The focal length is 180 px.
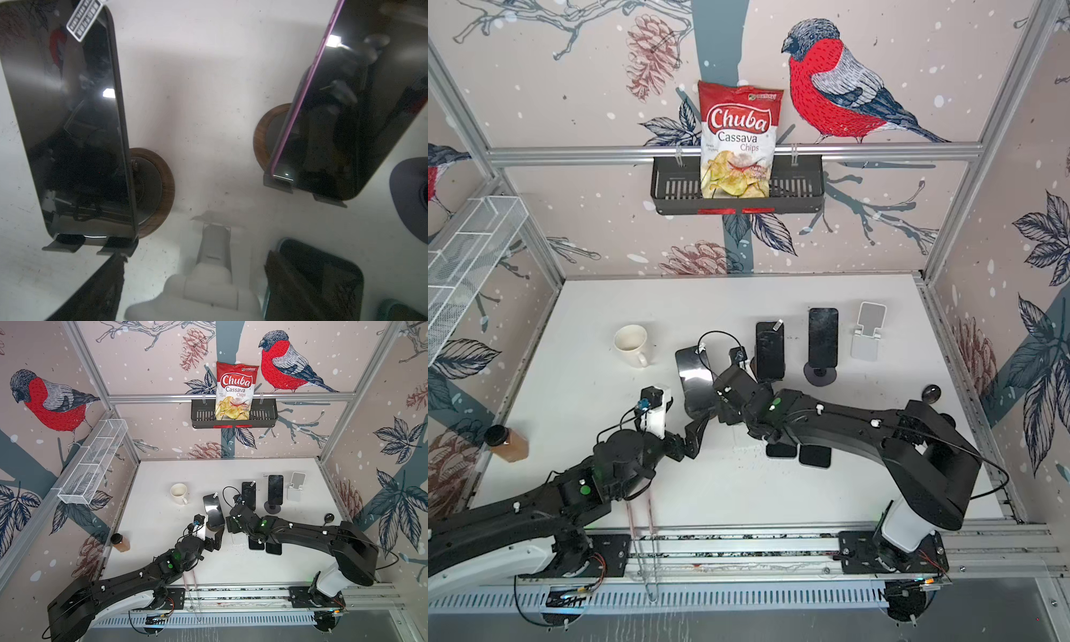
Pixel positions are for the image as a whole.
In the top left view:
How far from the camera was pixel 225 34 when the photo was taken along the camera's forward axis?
257mm

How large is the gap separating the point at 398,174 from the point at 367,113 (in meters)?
0.119

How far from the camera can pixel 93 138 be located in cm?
10.5

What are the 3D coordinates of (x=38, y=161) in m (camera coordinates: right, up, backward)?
(-0.119, -0.001, -0.110)

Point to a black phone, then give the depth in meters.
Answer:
(65, 111), 0.101 meters

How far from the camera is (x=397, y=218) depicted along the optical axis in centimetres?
19.2

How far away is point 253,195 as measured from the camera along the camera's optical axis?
195 mm

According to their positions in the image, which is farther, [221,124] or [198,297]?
[221,124]

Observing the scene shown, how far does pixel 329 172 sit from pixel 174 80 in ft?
0.652

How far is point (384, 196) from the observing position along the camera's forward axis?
0.198 metres

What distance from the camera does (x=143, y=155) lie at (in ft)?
0.644

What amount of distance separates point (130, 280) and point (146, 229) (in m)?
0.047

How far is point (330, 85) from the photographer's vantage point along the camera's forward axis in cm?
12.8

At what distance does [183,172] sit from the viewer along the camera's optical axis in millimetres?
201

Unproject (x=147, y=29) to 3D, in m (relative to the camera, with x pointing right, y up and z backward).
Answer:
(-0.102, 0.187, -0.261)

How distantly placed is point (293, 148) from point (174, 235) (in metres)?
0.135

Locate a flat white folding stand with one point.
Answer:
[214, 250]

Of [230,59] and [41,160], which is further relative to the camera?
[230,59]

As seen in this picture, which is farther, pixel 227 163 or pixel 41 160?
pixel 227 163
